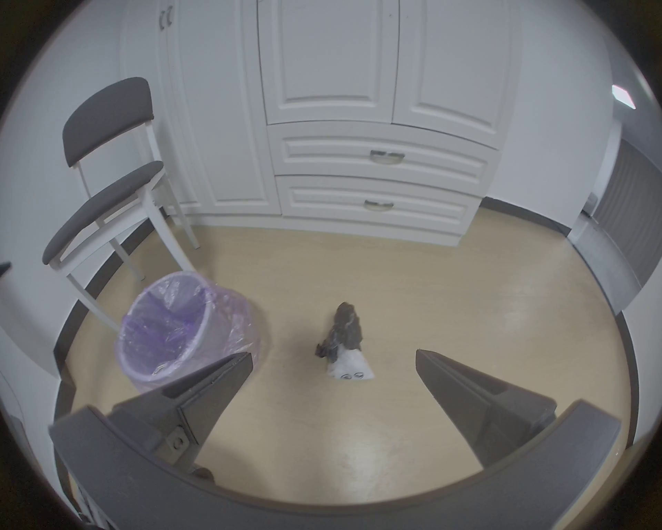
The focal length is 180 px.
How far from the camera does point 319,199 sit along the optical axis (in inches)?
26.42

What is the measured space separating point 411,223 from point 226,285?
75.1 cm

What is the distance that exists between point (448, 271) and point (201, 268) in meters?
1.001

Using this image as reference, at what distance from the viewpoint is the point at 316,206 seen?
2.282 ft

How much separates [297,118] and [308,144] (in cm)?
9.2

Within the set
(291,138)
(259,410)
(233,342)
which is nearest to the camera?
(233,342)

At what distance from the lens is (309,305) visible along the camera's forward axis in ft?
1.775

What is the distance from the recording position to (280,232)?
80.3cm

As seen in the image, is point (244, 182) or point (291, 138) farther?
point (244, 182)

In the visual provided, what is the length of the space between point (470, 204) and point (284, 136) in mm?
715

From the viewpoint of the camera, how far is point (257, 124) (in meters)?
0.481

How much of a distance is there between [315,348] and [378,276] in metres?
0.326

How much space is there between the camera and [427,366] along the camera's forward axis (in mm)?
79

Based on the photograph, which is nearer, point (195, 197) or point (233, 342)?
point (233, 342)

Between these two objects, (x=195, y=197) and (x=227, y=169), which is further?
(x=195, y=197)

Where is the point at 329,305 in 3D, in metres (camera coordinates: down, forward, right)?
(0.123, 0.540, -0.003)

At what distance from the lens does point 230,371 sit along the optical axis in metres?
0.066

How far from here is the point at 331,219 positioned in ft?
2.415

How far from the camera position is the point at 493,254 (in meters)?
0.698

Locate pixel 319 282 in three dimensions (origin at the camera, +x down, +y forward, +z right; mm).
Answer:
(56, 605, -39)

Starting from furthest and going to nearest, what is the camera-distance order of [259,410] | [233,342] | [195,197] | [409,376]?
1. [195,197]
2. [409,376]
3. [259,410]
4. [233,342]

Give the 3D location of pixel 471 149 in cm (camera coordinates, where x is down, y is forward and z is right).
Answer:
(-37.1, 41.9, 45.4)

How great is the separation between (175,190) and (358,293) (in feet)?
3.370
